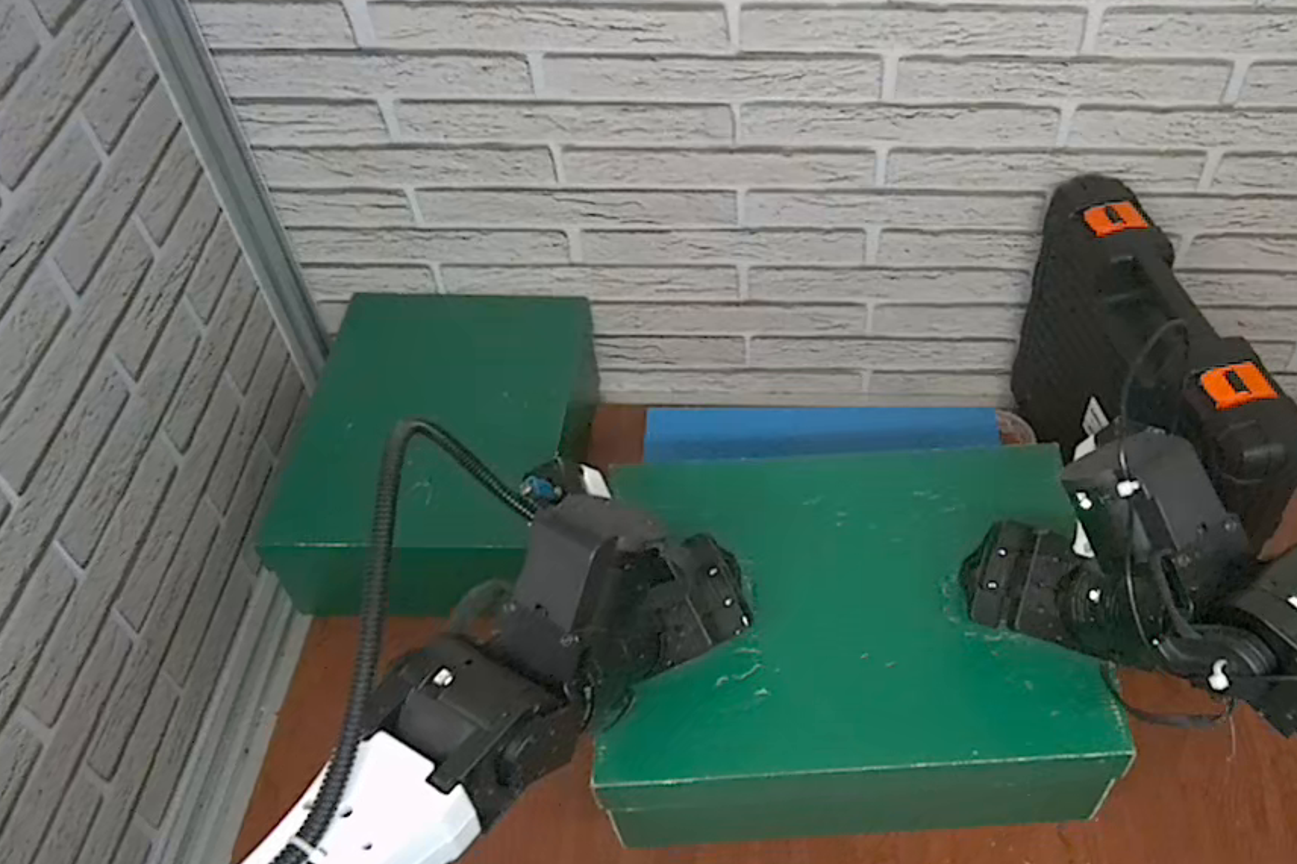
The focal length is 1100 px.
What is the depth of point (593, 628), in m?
0.560
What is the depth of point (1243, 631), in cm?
50.4
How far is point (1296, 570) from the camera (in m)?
0.542
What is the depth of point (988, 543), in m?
0.678
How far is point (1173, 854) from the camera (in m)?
0.923
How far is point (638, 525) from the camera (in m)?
0.581
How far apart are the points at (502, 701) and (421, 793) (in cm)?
5.4
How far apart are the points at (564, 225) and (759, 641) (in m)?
0.569
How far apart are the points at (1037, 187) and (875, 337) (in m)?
0.244
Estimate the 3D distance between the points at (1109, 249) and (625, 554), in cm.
60.6
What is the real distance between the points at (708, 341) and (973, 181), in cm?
33.8
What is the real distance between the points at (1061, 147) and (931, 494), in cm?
43.2
